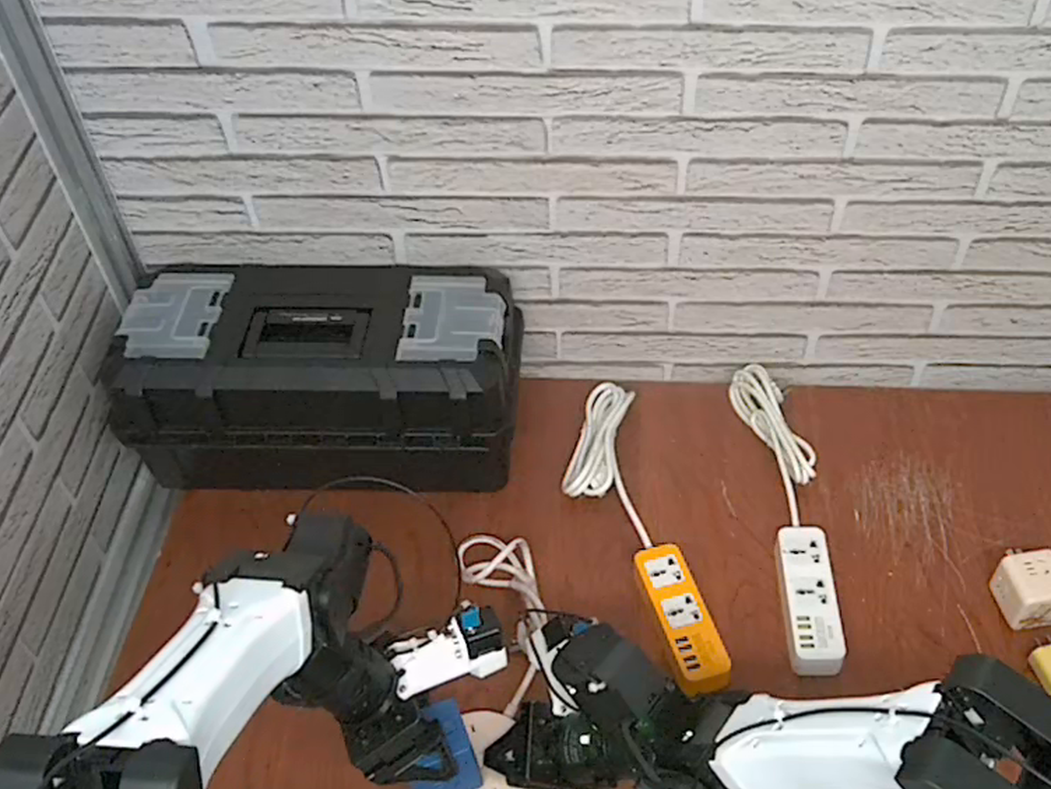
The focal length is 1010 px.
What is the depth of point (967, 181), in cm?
105.7
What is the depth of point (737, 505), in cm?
112.3
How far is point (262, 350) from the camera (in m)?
1.03
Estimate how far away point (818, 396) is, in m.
1.24
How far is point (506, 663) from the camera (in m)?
0.82
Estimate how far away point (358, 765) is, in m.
0.77
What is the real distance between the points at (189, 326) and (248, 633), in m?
0.56
